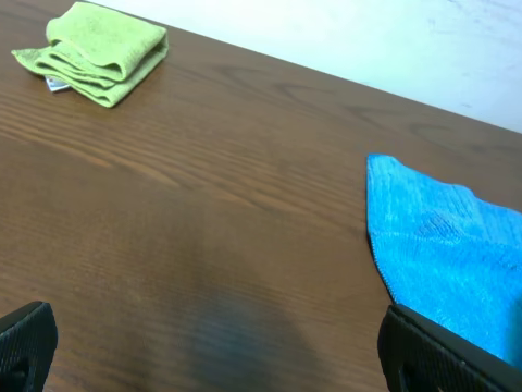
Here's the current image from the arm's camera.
Need to align with the small tag: what's my horizontal and vertical correction in cm?
=> Adjust 16.6 centimetres to the left and 1.6 centimetres up.
My hand camera: how far up or down to the green cloth @ (107, 49) from my aim in cm?
=> 4.8 centimetres up relative to the gripper axis.
Compared with the jaws, is the green cloth @ (107, 49) on the left or the right?
=> Left!
What is the current distance between the fingertips and the bright blue towel cloth @ (467, 256) in cm?
=> It's 34.3 centimetres.
